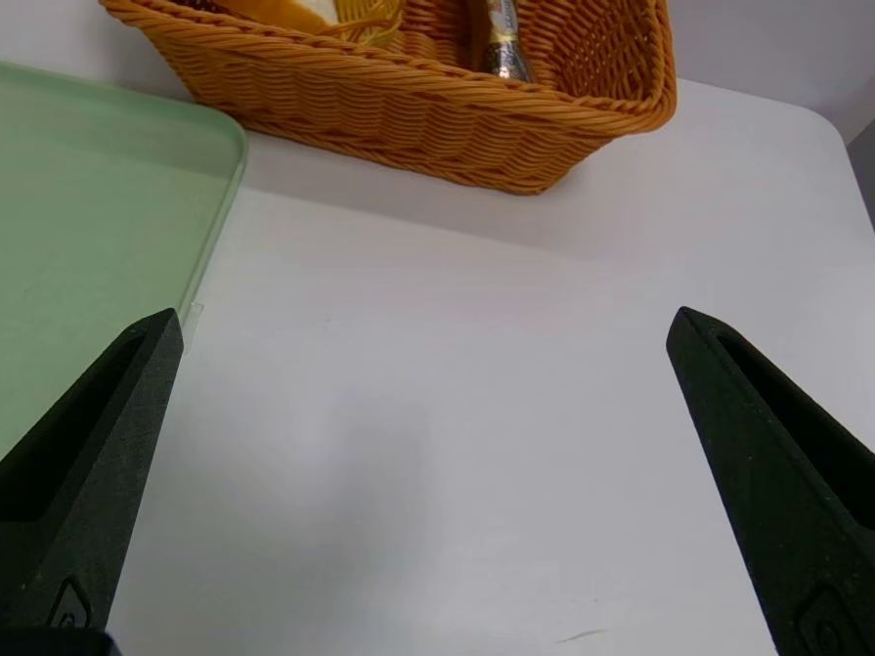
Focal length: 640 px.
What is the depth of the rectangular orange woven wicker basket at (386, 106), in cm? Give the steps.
Physical size: about 25.9 cm
Opposite edges: (194, 96), (675, 96)
Size in pixels = 675 - 194 = 481 px
Depth = focal length * physical size / size in pixels = 640 * 25.9 / 481 = 34.5 cm
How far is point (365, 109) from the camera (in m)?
0.340
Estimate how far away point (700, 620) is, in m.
0.270
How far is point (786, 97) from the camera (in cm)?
47.9
